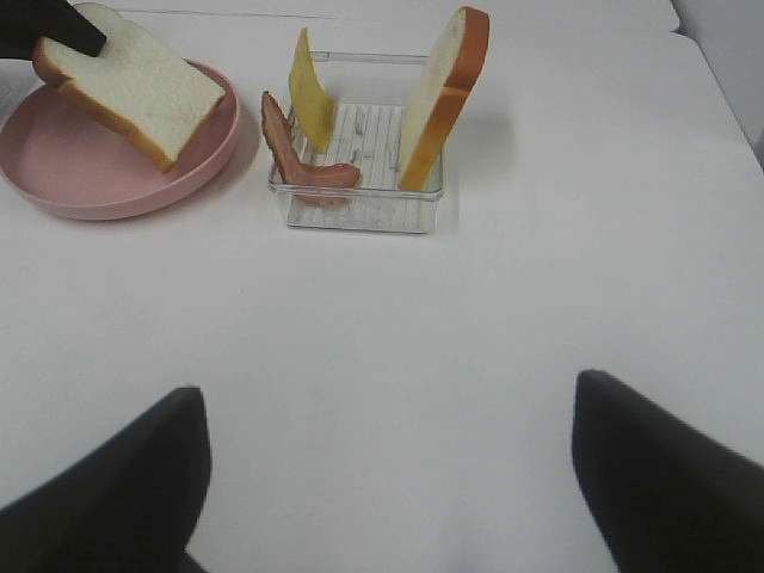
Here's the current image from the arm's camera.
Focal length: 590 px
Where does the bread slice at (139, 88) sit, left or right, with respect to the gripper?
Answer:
left
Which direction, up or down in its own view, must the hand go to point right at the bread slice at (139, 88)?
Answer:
up
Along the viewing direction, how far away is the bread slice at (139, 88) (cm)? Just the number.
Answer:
47.9
